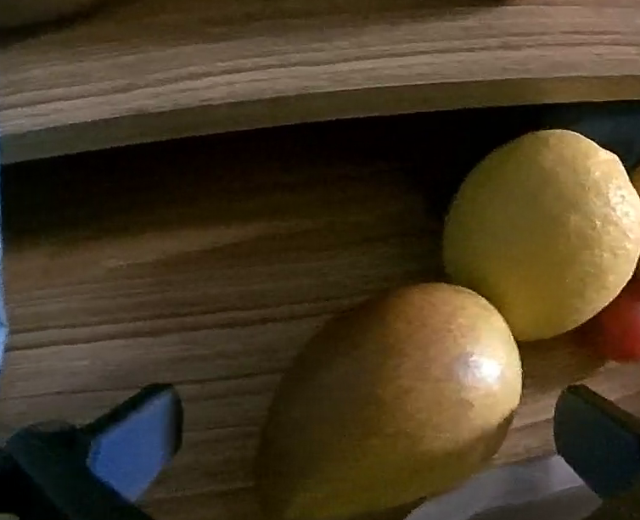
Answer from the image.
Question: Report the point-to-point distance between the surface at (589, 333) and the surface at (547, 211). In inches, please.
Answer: 2.0 in.

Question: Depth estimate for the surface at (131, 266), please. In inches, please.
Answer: 7.9 in.

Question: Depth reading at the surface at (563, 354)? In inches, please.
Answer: 7.3 in.

